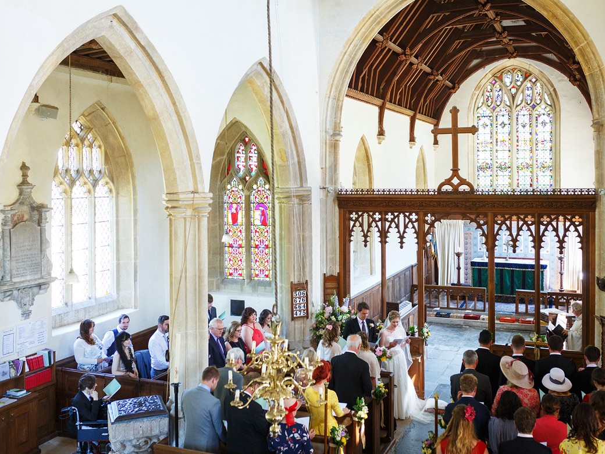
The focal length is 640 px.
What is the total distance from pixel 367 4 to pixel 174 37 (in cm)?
406

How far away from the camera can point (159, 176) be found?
10041mm

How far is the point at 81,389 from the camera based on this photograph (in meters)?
6.44

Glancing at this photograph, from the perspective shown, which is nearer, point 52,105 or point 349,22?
point 52,105

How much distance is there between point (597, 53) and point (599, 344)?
381 cm

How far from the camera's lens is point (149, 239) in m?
10.0

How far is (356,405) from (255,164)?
21.5ft

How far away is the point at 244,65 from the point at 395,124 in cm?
717

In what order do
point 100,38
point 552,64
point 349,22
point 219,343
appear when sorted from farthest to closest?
1. point 552,64
2. point 349,22
3. point 219,343
4. point 100,38

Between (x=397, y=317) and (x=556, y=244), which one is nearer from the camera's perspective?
(x=397, y=317)

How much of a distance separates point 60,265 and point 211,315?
7.10 ft

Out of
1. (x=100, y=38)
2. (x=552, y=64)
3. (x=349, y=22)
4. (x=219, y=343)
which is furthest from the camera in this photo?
(x=552, y=64)

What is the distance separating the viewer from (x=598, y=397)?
14.2 feet

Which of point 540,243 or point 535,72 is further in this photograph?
point 535,72

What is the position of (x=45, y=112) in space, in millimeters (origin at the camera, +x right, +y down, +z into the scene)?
(-3142, -1395, 7772)

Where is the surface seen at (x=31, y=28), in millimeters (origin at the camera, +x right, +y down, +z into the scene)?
(-2067, -1516, 4861)

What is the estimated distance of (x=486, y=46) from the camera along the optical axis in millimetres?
14684

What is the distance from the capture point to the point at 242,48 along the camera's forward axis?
7602 mm

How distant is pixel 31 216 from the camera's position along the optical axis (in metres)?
7.69

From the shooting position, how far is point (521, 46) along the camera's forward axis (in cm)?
1485

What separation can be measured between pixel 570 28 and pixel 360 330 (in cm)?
488

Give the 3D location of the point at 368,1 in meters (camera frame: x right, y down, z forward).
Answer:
(0.98, -3.35, 9.47)

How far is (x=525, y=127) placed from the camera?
16588 mm
